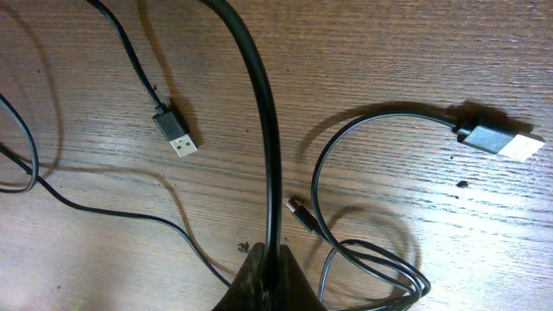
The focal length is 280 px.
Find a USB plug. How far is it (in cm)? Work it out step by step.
Pixel: (171, 124)
Edges: (163, 111), (190, 153)
Apparent size = √((190 - 163)² + (153 - 111)²) = 50 px
True size ≈ 3.0 cm
Depth = focal length × true size / apparent size = 280 × 3.0 / 50 = 16.8 cm
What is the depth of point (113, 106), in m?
0.170
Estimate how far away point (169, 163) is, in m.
0.184
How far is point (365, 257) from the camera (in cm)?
18.2
